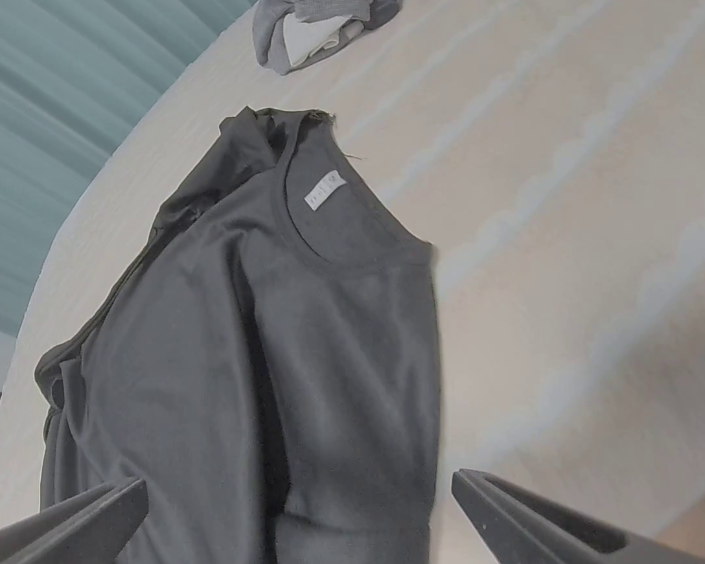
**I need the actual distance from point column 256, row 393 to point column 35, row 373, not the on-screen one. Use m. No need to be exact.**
0.43 m.

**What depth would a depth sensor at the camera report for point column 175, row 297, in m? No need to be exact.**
0.28 m.

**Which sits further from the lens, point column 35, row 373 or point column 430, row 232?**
Point column 35, row 373.

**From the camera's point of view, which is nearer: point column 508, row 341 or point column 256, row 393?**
Point column 508, row 341.

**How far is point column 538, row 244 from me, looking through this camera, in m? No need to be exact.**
0.15 m.

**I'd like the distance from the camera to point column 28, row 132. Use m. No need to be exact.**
1.05 m.

